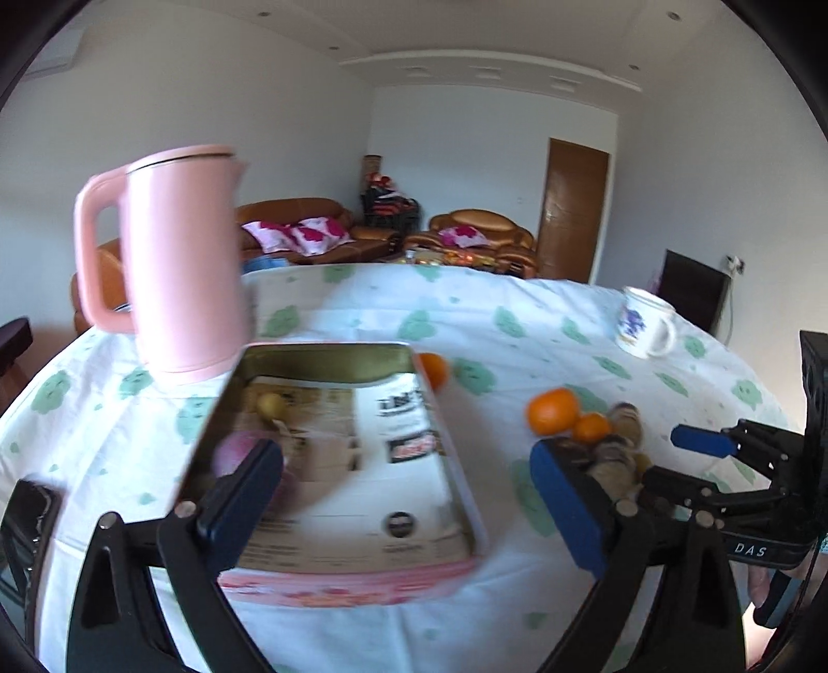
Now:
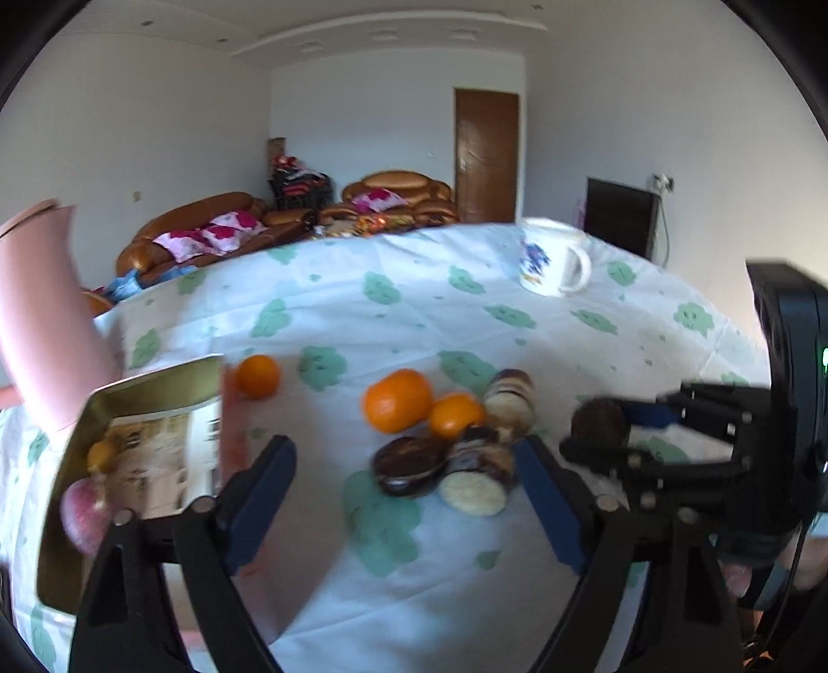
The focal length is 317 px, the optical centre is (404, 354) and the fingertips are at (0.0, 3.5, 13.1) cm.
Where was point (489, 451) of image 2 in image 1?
[625, 450]
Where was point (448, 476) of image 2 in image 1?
[600, 465]
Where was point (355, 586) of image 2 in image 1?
[528, 542]
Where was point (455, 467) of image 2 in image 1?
[604, 458]
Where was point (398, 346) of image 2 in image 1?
[534, 373]
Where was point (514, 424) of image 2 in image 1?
[634, 439]
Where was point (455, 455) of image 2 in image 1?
[602, 451]
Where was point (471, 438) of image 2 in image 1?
[612, 441]
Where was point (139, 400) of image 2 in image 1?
[295, 365]
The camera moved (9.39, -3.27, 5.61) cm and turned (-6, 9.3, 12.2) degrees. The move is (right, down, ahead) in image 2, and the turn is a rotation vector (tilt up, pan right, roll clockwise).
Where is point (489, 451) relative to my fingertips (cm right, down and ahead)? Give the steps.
Same point in image 1: (625, 450)
Lens distortion: too large to triangulate
Depth ≈ 15.5 cm
Right of the camera ≈ 4.4 cm
Down from the camera ≈ 5.0 cm
From the fingertips = (right, down, depth) − fingertips = (4.4, 5.0, 15.5) − (0.0, 3.5, 13.1) = (4.4, 1.5, 2.4) cm
Between the fingers? no
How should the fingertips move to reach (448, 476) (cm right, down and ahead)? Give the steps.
Same point in image 1: (600, 465)
Lens distortion: too large to triangulate
Depth ≈ 15.3 cm
Right of the camera ≈ 2.3 cm
Down from the camera ≈ 6.3 cm
From the fingertips = (right, down, depth) − fingertips = (2.3, 6.3, 15.3) − (0.0, 3.5, 13.1) = (2.3, 2.8, 2.2) cm
Between the fingers? no
